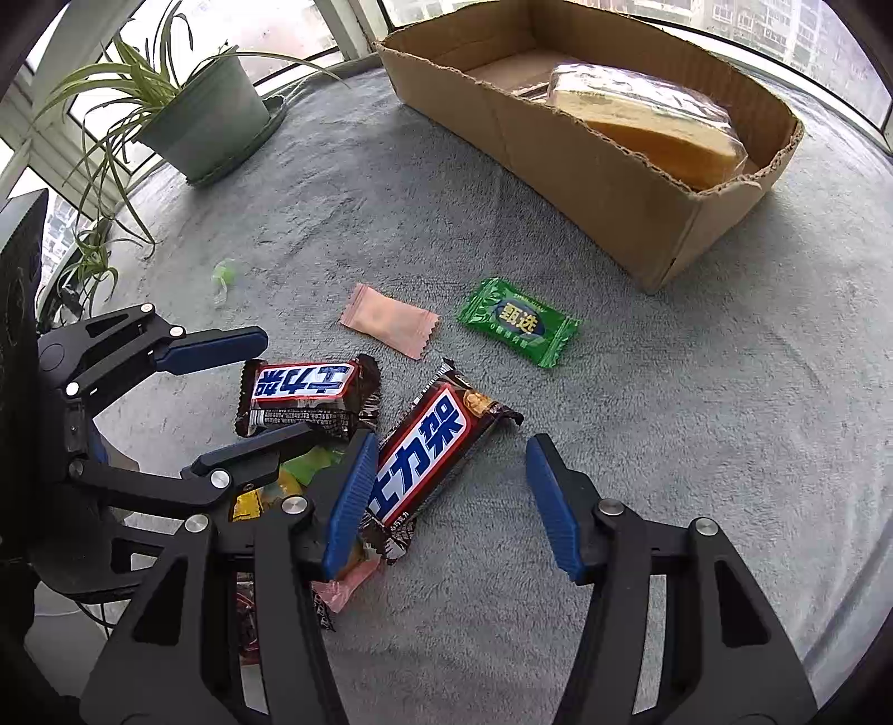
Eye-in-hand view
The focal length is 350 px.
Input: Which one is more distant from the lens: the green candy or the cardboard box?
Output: green candy
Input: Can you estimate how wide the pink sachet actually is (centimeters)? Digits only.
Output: 2.1
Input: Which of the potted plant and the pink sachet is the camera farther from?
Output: potted plant
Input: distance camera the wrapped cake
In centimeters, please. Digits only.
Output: 11.8
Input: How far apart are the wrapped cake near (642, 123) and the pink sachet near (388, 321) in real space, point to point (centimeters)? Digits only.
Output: 15.8
